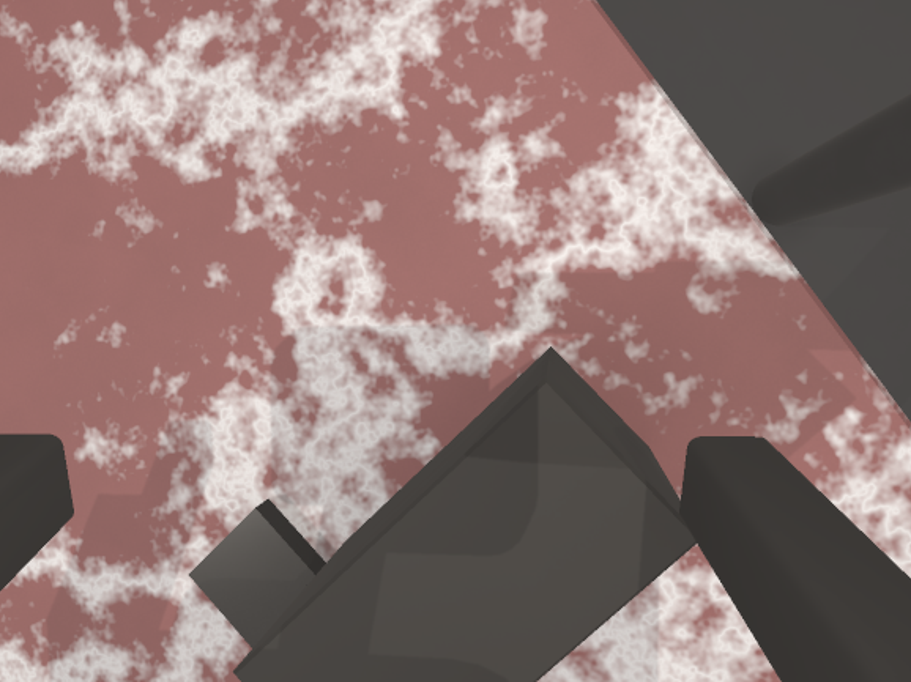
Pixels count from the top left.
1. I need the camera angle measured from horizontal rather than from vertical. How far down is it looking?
Roughly 80 degrees.
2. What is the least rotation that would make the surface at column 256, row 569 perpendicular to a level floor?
Roughly 90 degrees.
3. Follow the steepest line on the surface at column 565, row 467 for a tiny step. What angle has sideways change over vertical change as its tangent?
Roughly 90 degrees.
